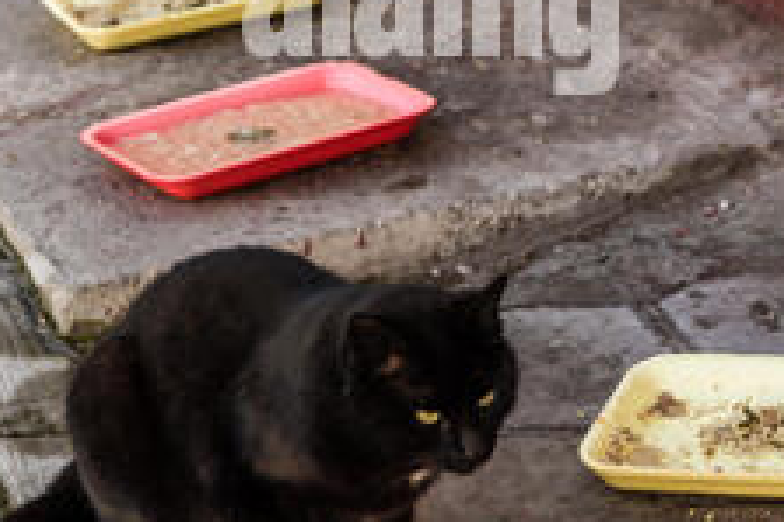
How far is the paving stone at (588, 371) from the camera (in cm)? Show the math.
Endpoints: (513, 341), (660, 341)
Actual span ~ 24.4 cm
Span in the image = 660 - 513 = 147 px
Focal length ~ 2380 px
Depth = focal length * actual span / span in the image = 2380 * 24.4 / 147 = 395.0 cm
